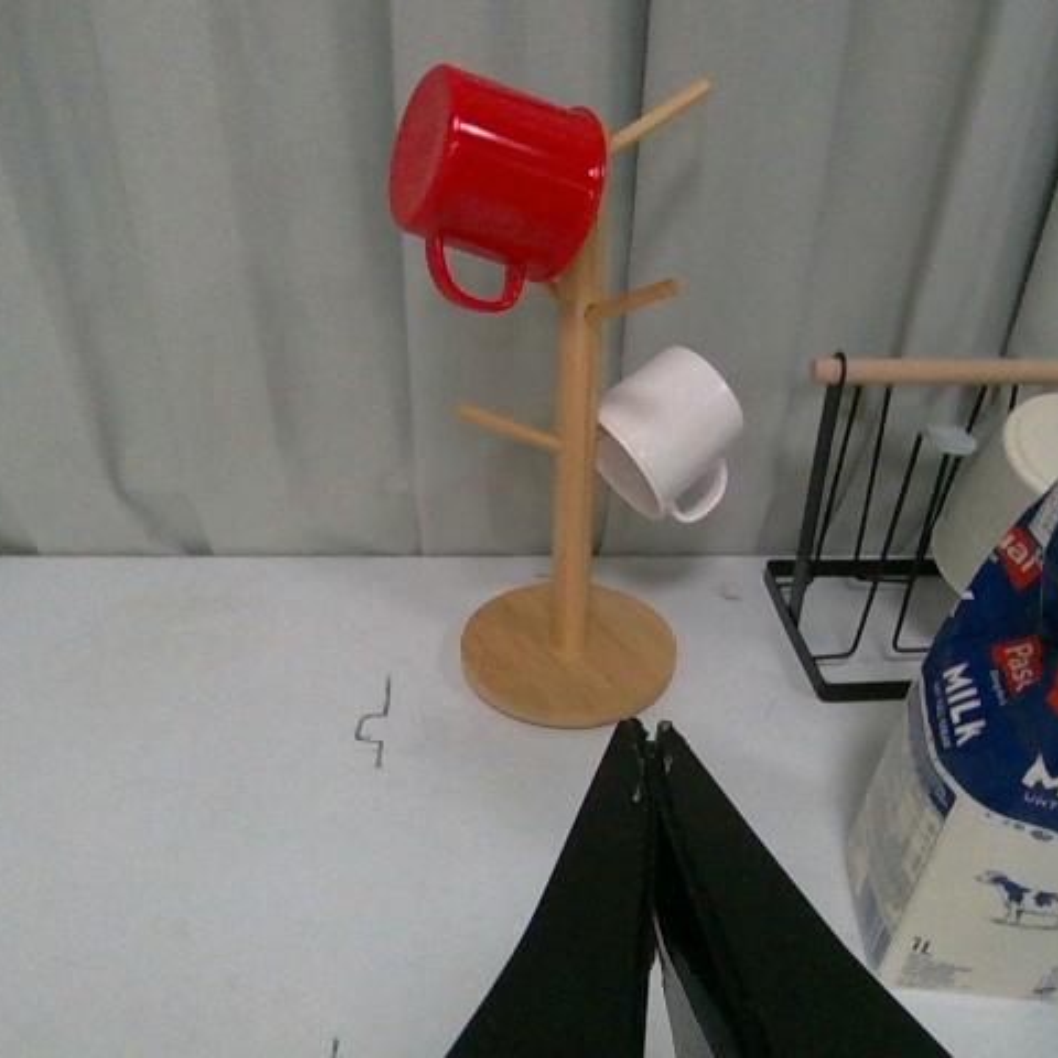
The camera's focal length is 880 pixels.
(1) What is the position of the cup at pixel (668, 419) in mm, measured from the camera along the axes x right, y down, z forward?
Solution: (61, -63, 450)
(2) The camera defines the axes x right, y down, z forward. What's the position of the red mug relative to it in mm?
Solution: (-20, -146, 340)
